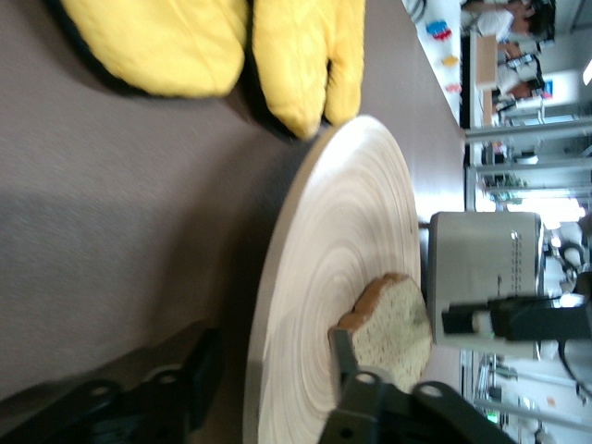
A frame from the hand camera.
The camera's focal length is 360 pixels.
Measured in 3D, the distance from pixel (343, 221) to pixel (218, 412) is 14 cm.
As for pixel (121, 265) and pixel (330, 316), the farther away is pixel (330, 316).
Between pixel (343, 221) and pixel (197, 217), the object deeper in the scene is pixel (343, 221).
Given pixel (218, 412) and pixel (345, 267), the farther one from the lens is pixel (345, 267).
From the lens, pixel (34, 104) is about 11 cm away.
A straight line from pixel (121, 265) to pixel (330, 316) would be 15 cm long.
